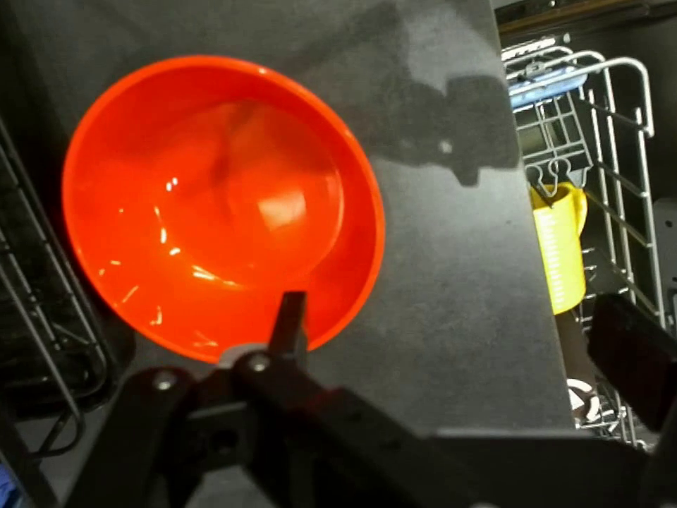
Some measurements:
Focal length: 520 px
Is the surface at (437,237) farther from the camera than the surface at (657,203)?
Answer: no
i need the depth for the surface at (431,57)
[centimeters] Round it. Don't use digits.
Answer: twenty-three centimetres
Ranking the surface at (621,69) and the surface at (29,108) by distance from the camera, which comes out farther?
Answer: the surface at (621,69)
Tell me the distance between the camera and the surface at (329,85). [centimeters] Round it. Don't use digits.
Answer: twenty-four centimetres
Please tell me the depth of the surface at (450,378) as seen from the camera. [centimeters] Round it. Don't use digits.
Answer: twenty-nine centimetres
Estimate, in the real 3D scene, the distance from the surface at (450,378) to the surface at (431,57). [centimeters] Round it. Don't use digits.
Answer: seventeen centimetres
